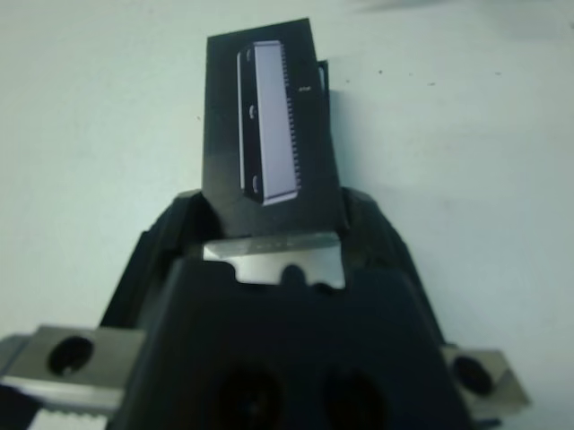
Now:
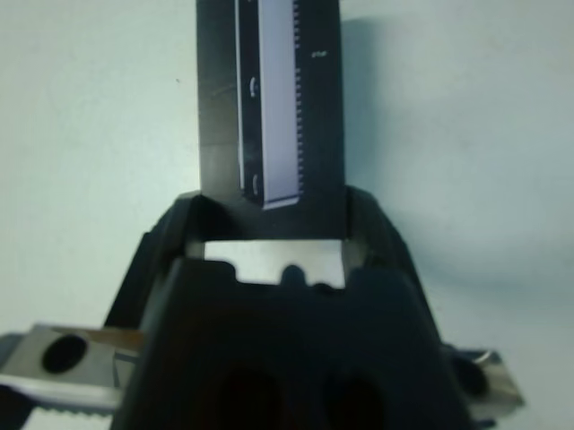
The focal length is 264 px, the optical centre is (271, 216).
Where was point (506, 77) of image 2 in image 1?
[475, 151]
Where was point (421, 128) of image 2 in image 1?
[404, 182]
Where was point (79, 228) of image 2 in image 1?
[62, 233]
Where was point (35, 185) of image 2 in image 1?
[34, 188]
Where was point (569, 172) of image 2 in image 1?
[537, 232]
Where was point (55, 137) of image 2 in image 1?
[72, 149]
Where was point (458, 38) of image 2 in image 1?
[436, 120]
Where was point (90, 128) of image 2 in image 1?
[109, 146]
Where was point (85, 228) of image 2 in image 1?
[68, 234]
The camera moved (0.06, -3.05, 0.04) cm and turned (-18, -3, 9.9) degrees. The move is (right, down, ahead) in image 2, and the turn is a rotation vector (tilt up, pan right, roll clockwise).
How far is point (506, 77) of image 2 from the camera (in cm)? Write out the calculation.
Same point in image 1: (475, 151)
Lens distortion: too large to triangulate
Estimated depth ~ 10.8 cm
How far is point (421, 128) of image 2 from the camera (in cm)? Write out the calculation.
Same point in image 1: (404, 182)
Lens distortion: small
Corrected for the turn = (404, 182) rotated by (18, 3, -9.9) degrees = (422, 60)
Parallax in y = 60 - 128 = -68 px
Pixels from centre = 60 - 216 = -156 px
Depth = (focal length * move down - pixels from centre * move ahead) / parallax = (264 * (-3.05) - (-156) * 0.04) / (-68) = (-805.2 - (-6.24)) / (-68) = -798.96 / (-68) = 11.7 cm
